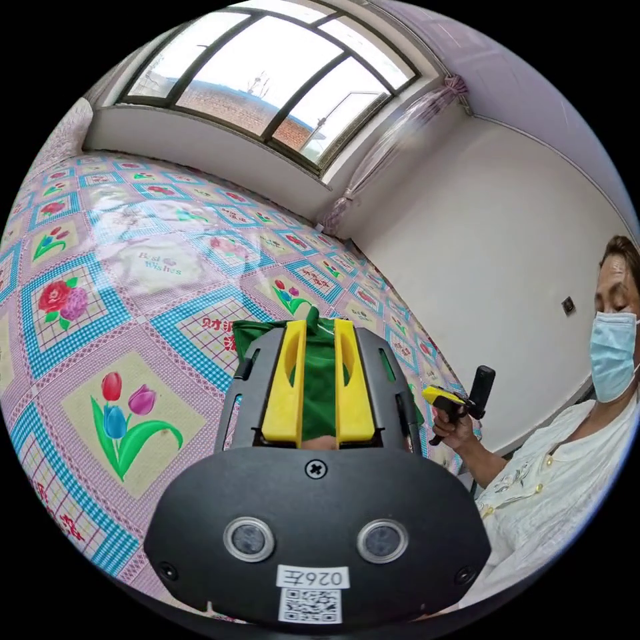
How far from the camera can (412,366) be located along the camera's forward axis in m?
0.87

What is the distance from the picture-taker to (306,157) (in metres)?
1.33

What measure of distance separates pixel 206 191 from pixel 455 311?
1860 millimetres

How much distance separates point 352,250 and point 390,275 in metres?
0.52

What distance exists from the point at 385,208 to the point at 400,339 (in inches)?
58.77

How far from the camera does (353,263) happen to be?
1.55m

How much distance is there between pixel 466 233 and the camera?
114.5 cm

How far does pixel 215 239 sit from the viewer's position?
1.841ft

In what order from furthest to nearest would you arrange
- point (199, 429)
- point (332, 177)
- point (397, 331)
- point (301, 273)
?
point (332, 177)
point (397, 331)
point (301, 273)
point (199, 429)

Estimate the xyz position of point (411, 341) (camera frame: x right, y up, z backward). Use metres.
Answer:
(0.568, -0.097, -1.117)

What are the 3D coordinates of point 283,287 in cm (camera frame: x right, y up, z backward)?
(-13.4, 13.6, -63.4)

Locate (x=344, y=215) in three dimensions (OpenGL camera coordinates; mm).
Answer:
(215, 1090, -1653)

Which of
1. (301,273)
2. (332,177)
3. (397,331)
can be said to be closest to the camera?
(301,273)

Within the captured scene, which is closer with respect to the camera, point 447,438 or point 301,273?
point 447,438

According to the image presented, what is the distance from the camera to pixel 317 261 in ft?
3.37

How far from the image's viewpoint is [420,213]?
1426 millimetres

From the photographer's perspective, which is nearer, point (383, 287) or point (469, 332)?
point (469, 332)

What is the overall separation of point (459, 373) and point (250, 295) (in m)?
1.48

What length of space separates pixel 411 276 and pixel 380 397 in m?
1.69

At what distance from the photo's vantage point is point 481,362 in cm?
106.0

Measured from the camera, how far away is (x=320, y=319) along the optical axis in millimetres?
632

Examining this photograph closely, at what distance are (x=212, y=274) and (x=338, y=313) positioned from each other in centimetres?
48.3

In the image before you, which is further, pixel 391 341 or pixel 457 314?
pixel 457 314
